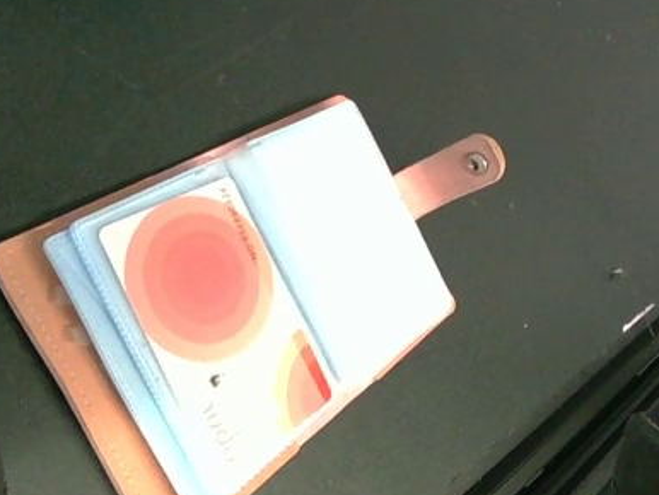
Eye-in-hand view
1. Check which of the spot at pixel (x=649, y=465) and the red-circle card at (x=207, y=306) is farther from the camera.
the red-circle card at (x=207, y=306)
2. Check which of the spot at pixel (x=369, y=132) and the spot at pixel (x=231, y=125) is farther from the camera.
the spot at pixel (x=369, y=132)
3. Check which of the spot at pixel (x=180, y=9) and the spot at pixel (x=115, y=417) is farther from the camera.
the spot at pixel (x=180, y=9)
